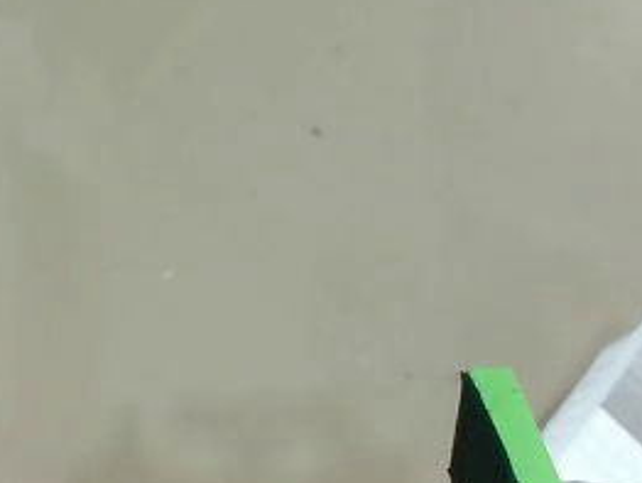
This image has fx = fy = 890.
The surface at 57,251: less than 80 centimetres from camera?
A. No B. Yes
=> B
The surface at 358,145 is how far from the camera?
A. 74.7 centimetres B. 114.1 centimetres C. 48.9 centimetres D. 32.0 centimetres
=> C
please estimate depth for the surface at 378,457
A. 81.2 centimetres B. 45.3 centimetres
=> B
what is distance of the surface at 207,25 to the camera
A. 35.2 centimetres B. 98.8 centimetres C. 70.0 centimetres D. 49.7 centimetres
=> D
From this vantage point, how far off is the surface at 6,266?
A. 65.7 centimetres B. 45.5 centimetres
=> B
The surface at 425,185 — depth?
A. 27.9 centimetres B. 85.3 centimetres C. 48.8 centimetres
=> C
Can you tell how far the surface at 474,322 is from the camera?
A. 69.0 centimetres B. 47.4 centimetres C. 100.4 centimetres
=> B
